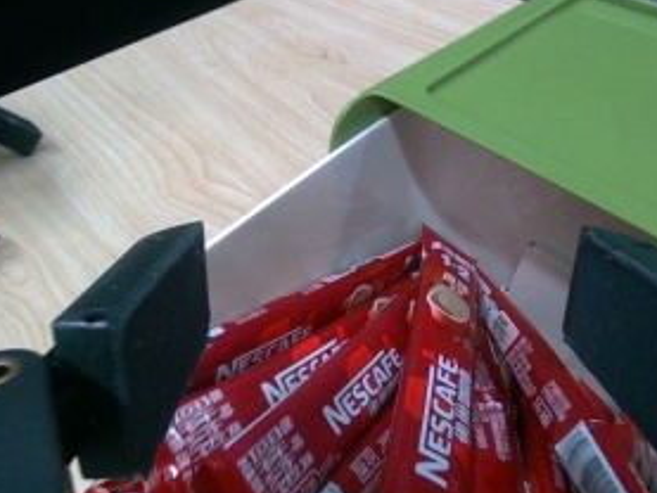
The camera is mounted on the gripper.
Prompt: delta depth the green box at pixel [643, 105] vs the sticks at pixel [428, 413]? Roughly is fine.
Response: About 1 inch

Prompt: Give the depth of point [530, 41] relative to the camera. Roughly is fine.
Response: About 7 inches

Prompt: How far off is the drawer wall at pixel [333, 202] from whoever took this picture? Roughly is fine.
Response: About 7 inches

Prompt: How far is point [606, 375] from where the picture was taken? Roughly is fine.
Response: About 3 inches

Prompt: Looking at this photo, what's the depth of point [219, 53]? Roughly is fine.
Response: About 17 inches

